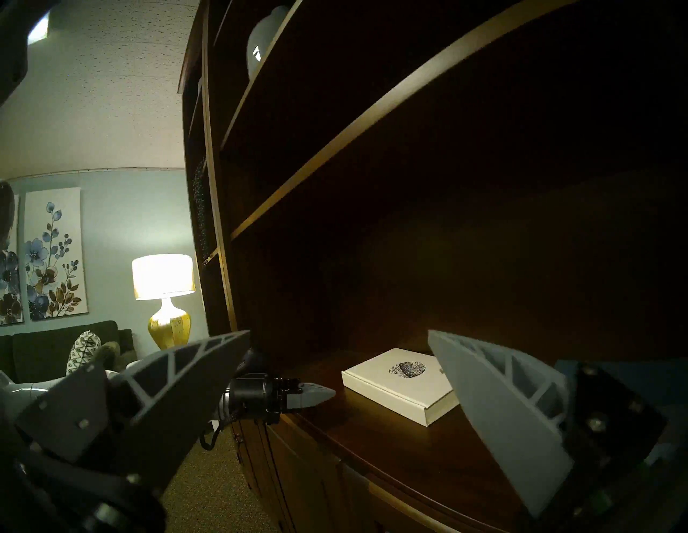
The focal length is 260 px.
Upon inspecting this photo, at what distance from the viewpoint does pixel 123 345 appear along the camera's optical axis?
2.080m

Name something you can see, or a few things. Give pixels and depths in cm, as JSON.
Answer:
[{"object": "black round drawing", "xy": [411, 369], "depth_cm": 50.1}]

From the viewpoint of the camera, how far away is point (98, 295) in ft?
7.286

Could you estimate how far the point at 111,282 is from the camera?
2308 millimetres

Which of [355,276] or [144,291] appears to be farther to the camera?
[144,291]

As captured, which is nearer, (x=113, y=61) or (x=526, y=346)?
(x=526, y=346)

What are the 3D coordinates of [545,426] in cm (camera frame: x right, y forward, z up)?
(4.6, 4.9, -3.7)

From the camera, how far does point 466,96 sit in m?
0.218

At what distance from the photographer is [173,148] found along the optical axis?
2.416 metres

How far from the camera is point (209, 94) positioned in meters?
0.711

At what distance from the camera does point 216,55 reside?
2.433 feet

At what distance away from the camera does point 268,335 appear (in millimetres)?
734

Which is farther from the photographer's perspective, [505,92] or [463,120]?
[463,120]

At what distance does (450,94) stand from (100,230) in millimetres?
3287

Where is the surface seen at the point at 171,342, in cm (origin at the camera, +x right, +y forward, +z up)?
(-123.1, 178.6, -57.1)

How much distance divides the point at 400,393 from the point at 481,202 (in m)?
0.351

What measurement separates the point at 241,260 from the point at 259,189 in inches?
9.06

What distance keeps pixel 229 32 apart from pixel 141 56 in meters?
1.157
